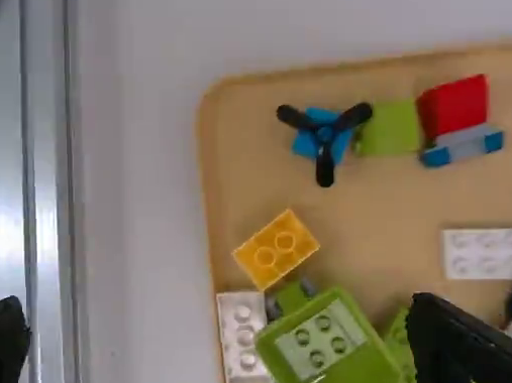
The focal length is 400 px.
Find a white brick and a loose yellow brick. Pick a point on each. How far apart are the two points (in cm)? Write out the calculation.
White brick: at (243, 337), depth: about 27.0 cm
Loose yellow brick: at (278, 249), depth: about 26.6 cm
Difference across the image: about 6.6 cm
Depth difference = 27.0 - 26.6 = 0.4 cm
Straight-line distance = sqrt(difference across the image^2 + depth difference^2) = sqrt(6.6^2 + 0.4^2) = 6.6 cm
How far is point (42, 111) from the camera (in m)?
0.292
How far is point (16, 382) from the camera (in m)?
0.090
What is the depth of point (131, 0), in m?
0.313
